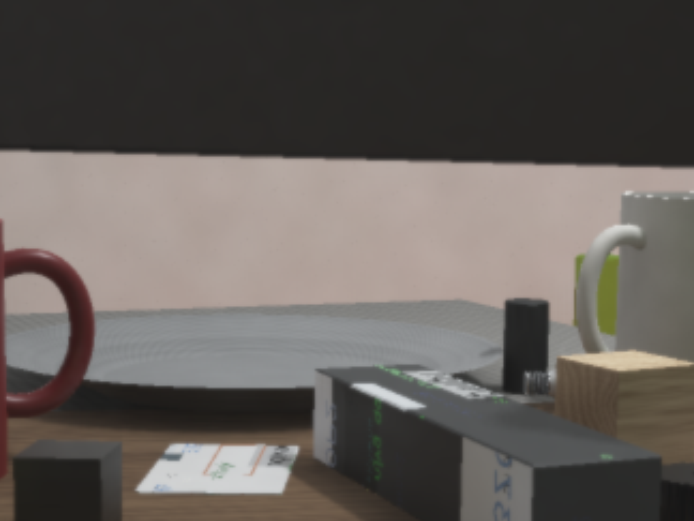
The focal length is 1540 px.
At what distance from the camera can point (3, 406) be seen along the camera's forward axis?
0.604 m

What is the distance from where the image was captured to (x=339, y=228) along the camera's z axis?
2.922 metres

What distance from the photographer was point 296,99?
28.8cm

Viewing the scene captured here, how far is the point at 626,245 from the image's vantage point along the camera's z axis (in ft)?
2.457

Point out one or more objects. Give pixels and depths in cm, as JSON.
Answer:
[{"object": "plate", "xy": [240, 356], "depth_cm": 89.0}, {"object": "block", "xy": [67, 492], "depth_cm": 50.9}]

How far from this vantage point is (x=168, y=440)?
676 mm

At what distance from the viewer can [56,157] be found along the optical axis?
2855mm
